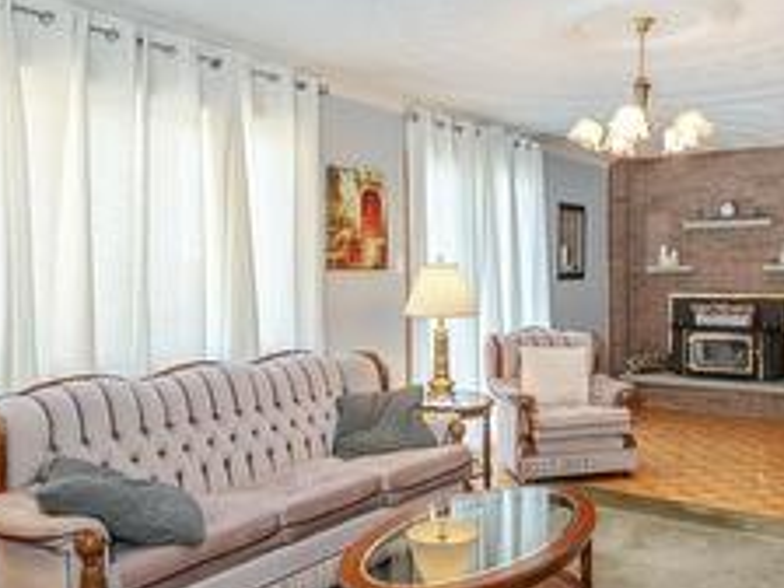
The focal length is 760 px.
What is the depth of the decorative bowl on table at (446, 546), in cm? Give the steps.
Edge pixels: (406, 538), (477, 538)
Actual size ≈ 24.8 cm
Apparent size = 477 − 406 = 71 px
Distance = focal length × actual size / apparent size = 760 × 24.8 / 71 = 265.5 cm
